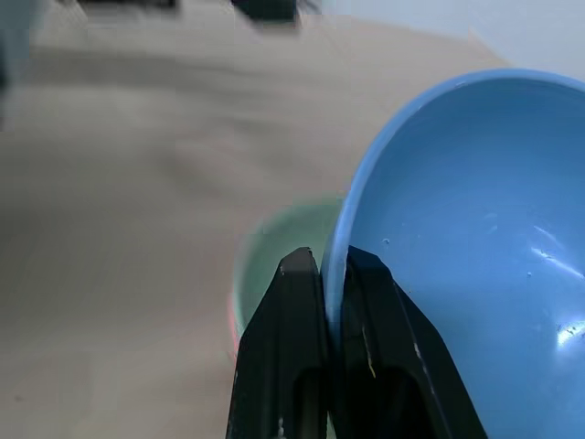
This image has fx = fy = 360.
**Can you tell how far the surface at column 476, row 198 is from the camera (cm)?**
13 centimeters

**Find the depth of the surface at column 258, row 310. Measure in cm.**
7 centimeters

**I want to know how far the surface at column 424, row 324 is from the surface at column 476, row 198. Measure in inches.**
3 inches

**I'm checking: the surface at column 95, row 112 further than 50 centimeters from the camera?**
no

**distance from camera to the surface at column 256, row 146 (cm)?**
31 centimeters

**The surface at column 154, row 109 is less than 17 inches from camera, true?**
yes

